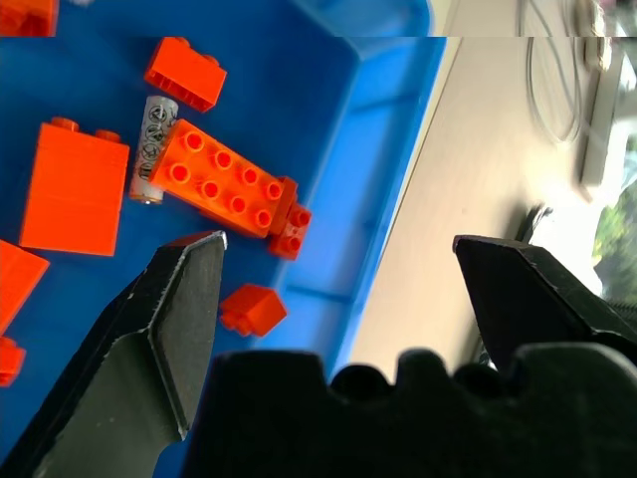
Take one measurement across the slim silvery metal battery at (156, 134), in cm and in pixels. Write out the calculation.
Actual size ~ 4.3 cm
Opposite edges: (144, 202), (163, 97)
Size in the image = sqrt((163 - 144)**2 + (202 - 97)**2) = 107 px
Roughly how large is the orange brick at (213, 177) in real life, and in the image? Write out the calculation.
Actual size ~ 5.8 cm
Opposite edges: (163, 149), (275, 213)
Size in the image = sqrt((275 - 163)**2 + (213 - 149)**2) = 129 px
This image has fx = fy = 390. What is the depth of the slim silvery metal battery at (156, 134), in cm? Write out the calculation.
Distance from the camera = focal length * actual size / size in the image = 390 * 4.3 / 107 = 15.7 cm
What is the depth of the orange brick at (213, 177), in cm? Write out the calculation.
Distance from the camera = focal length * actual size / size in the image = 390 * 5.8 / 129 = 17.5 cm
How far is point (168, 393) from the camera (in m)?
0.07
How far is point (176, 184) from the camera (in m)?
0.16
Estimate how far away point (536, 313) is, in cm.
7.0
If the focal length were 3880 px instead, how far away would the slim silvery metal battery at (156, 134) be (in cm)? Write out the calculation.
Distance from the camera = focal length * actual size / size in the image = 3880 * 4.3 / 107 = 155.9 cm
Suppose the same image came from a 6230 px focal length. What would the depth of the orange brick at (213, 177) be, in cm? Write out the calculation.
Distance from the camera = focal length * actual size / size in the image = 6230 * 5.8 / 129 = 280.1 cm
